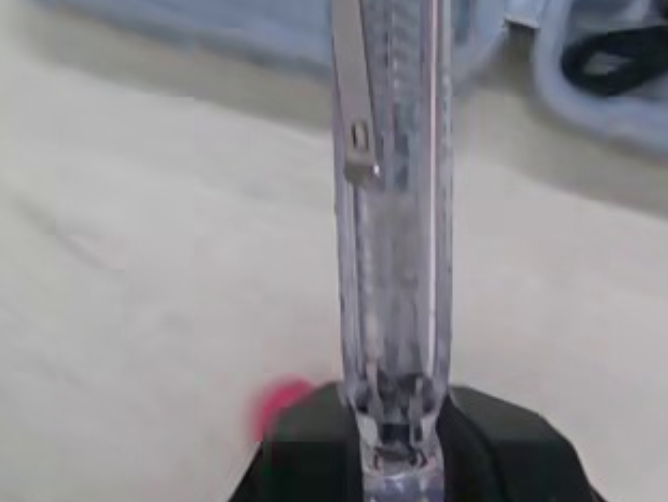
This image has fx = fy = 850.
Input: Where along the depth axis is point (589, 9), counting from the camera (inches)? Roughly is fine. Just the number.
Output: 7
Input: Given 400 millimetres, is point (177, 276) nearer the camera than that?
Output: yep
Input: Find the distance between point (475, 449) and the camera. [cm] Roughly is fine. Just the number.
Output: 8
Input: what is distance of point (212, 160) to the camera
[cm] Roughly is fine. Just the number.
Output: 20
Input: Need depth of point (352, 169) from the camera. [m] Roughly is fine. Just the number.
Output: 0.08
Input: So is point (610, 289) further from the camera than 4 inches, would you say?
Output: yep
